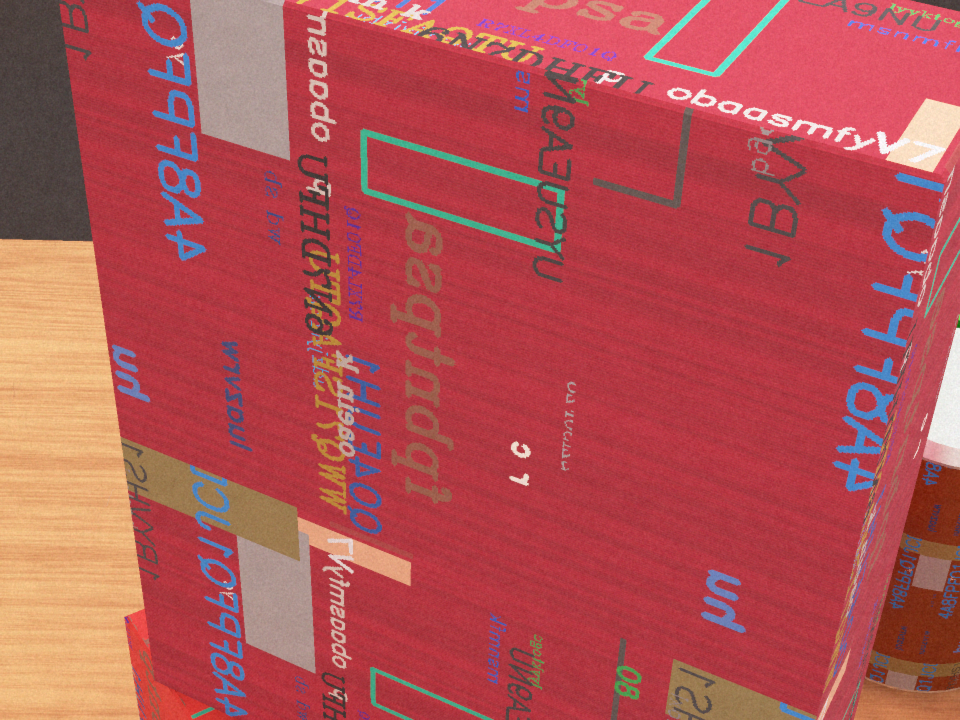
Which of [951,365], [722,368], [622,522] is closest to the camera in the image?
[722,368]

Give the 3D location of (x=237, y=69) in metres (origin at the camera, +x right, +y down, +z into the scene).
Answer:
(-0.045, -0.054, 0.293)

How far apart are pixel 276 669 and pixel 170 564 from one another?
0.037 metres

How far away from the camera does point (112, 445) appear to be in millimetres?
646

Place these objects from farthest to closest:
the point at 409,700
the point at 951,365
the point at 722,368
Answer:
the point at 951,365 > the point at 409,700 > the point at 722,368

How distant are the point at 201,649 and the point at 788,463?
185 mm

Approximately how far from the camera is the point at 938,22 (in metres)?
0.280

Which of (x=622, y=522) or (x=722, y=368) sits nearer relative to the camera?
(x=722, y=368)

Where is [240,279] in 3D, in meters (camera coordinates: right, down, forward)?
(-0.049, -0.016, 0.323)

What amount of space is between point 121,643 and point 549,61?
1.182ft

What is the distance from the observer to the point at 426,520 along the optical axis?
335 millimetres

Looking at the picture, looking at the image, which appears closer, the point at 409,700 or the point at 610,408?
the point at 610,408

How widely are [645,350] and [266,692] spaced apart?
0.168m

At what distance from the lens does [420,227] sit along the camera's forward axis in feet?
0.957

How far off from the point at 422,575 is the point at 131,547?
0.281 meters

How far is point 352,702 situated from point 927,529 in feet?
0.701

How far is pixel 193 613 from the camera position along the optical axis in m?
0.396

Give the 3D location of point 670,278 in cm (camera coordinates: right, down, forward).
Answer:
(3.3, -1.4, 27.1)

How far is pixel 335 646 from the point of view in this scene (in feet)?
1.230

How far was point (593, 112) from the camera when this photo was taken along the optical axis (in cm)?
26.0

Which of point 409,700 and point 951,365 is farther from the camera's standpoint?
point 951,365

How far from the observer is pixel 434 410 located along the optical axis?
31.6 centimetres

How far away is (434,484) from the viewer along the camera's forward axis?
32.8 centimetres
